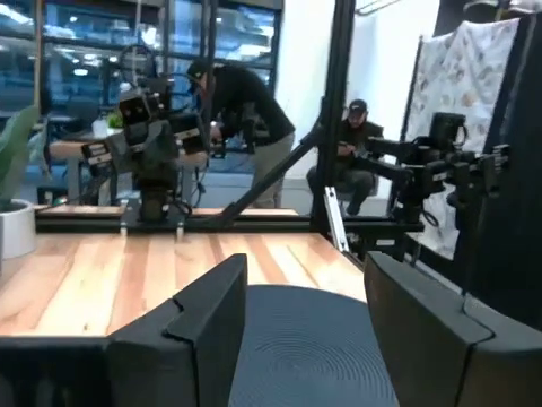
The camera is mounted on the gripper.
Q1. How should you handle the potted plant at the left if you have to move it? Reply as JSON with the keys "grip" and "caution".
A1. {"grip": "hold the pot, not the leaves", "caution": "keep it upright and move slowly"}

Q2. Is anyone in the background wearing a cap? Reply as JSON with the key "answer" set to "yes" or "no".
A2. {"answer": "yes"}

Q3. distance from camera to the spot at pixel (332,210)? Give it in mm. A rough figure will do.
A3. The spot at pixel (332,210) sits about 785 millimetres away.

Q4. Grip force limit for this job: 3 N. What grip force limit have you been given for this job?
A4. 3 N

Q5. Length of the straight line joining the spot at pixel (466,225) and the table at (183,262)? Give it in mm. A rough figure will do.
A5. They're about 2302 millimetres apart.

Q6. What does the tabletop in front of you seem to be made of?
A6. The tabletop seems to be made of light-coloured wood.

